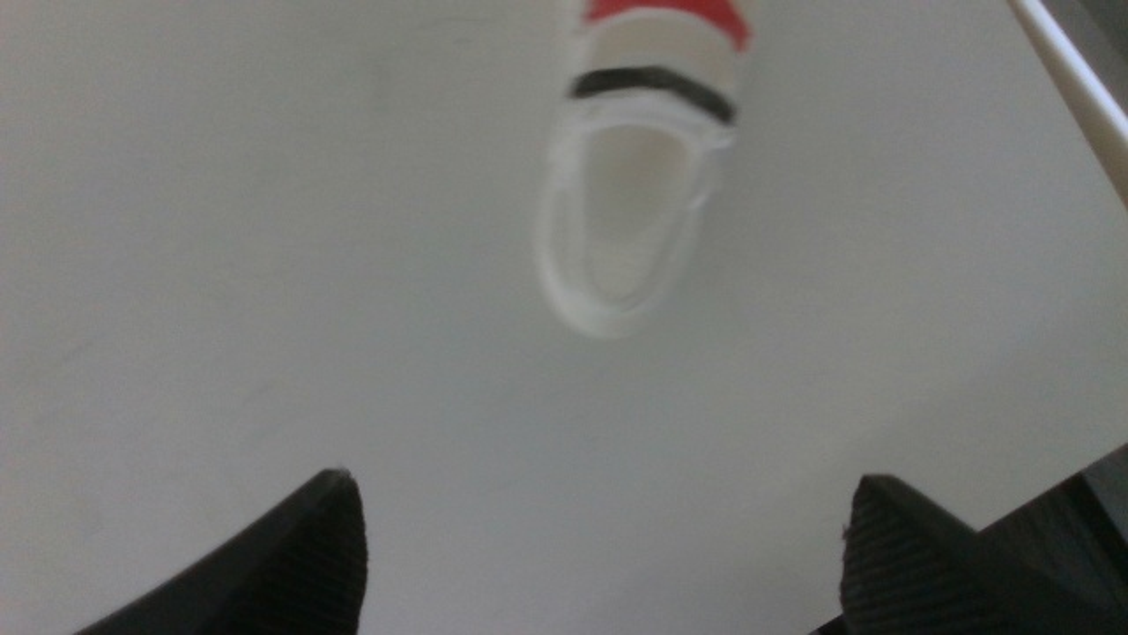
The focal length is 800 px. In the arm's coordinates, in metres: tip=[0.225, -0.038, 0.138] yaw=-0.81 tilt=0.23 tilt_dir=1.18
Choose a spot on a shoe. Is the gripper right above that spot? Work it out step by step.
Shoe: at (628, 230)
Spot straight below the gripper: (627, 355)
Error right in the picture ~ 0.000 m
Error up in the picture ~ 0.040 m
Picture right, in the arm's axes = (cos(yaw), sin(yaw)) = (cos(-0.81), sin(-0.81)) = (0.689, -0.724)
Picture up, in the arm's axes = (-sin(yaw), cos(yaw)) = (0.724, 0.689)
Move = error right * picture right + error up * picture up = 0.000 * (0.689, -0.724) + 0.040 * (0.724, 0.689) = (0.029, 0.028) m
Goal = tip + move = (0.225, -0.038) + (0.029, 0.028) = (0.254, -0.010) m
Length of the move = sqrt(0.029**2 + 0.028**2) = 0.040 m
Lined up (within 0.02 m)? 0.040 >= 0.02, so no
